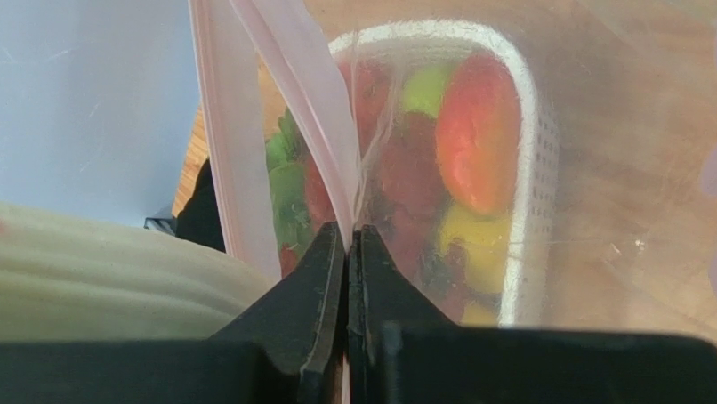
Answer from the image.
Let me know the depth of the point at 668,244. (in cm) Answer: 31.1 cm
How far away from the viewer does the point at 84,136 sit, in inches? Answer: 30.9 in
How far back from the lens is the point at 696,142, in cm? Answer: 31.0 cm
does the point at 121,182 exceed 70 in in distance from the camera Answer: no
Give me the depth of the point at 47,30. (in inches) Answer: 27.4 in
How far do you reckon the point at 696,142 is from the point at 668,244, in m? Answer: 0.057 m
